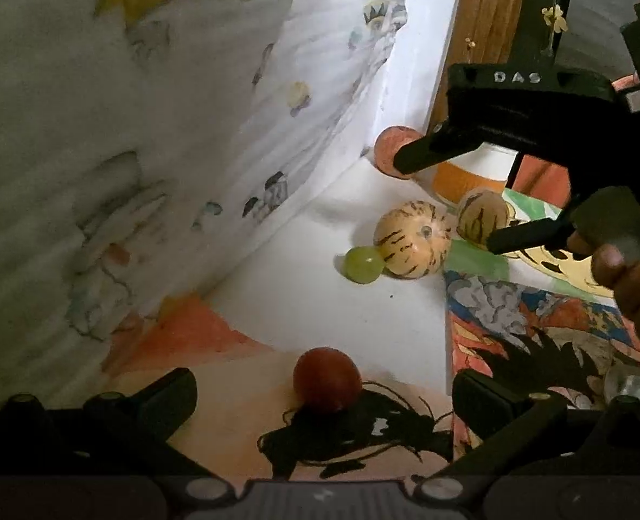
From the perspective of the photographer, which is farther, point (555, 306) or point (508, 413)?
point (555, 306)

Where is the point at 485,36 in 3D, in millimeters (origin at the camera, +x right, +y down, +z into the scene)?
(198, -271, 401)

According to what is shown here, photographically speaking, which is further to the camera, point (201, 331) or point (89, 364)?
point (201, 331)

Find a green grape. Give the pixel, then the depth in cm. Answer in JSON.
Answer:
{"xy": [364, 263], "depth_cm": 25.2}

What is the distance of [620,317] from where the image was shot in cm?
25.6

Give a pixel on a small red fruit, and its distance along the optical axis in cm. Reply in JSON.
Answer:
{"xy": [326, 379], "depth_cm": 15.4}

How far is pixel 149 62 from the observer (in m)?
0.08

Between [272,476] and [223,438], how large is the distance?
0.080ft

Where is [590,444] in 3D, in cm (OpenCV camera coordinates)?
(5.6, 3.7, 6.3)

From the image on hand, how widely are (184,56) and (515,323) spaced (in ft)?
0.82

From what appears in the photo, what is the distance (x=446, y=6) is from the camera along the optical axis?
1.331 ft

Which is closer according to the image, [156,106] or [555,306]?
[156,106]

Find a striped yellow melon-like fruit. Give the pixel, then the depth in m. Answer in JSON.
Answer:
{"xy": [411, 241], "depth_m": 0.248}

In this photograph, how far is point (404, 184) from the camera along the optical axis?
43.9cm

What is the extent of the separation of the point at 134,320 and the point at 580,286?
0.36 metres

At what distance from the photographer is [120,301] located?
112 millimetres

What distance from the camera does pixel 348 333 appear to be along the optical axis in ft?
0.70

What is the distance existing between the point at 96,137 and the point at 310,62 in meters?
0.14

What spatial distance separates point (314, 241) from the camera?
28.5 centimetres

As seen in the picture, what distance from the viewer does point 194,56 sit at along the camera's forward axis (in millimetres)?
98
